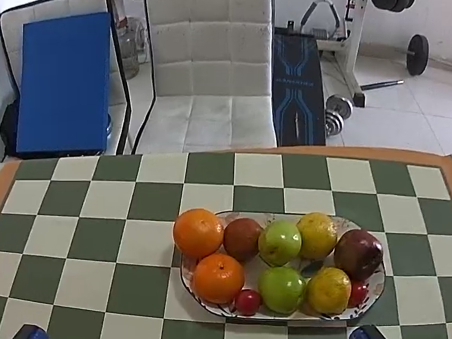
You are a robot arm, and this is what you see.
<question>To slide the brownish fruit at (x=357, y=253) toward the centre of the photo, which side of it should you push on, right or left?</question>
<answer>Right.</answer>
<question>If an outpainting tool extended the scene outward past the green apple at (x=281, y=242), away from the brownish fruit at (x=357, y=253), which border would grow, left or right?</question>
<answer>Left.</answer>
